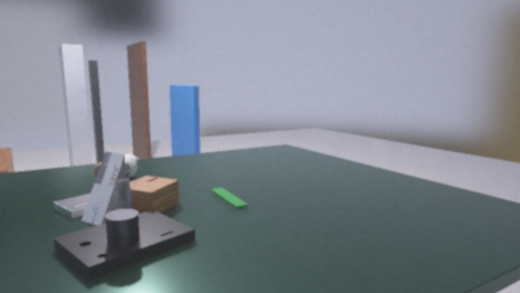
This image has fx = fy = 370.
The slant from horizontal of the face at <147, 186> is 0 degrees.
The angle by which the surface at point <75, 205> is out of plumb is 87 degrees.
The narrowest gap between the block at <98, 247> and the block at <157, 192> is 15 mm.
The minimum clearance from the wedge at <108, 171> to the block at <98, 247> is 40 mm.
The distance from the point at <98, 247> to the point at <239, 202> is 333 mm.
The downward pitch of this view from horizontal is 10 degrees.
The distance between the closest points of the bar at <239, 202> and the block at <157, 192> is 97 mm.
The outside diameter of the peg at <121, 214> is 51 mm.
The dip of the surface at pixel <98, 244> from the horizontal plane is 0 degrees.
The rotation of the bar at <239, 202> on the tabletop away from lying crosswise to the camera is 60 degrees.
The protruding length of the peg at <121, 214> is 45 mm.
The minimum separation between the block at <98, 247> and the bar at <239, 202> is 161 mm.
